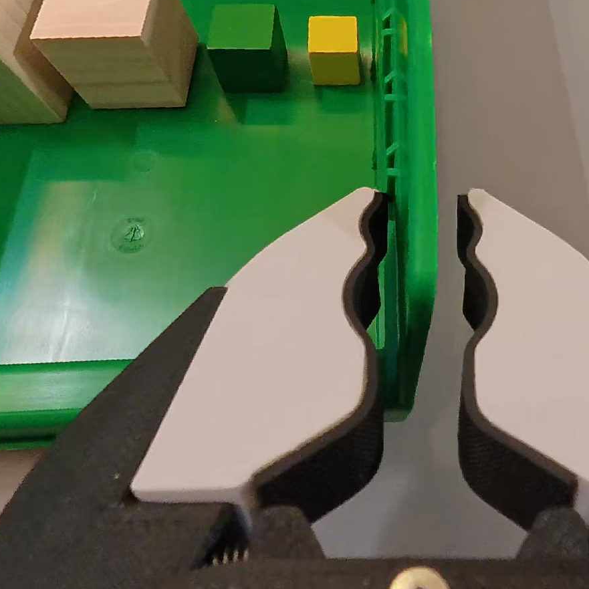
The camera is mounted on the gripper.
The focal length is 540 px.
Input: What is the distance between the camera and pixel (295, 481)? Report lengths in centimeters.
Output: About 7.1 centimeters from the camera.
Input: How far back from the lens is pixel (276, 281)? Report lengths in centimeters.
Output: About 10.0 centimeters.
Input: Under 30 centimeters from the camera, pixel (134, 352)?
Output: yes
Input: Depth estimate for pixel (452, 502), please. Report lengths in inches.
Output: Maybe 6.8 inches.
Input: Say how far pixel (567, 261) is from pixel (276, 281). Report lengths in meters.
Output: Approximately 0.053 meters.
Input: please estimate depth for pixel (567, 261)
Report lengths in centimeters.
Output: Pixel (567, 261) sits about 9.0 centimeters away.
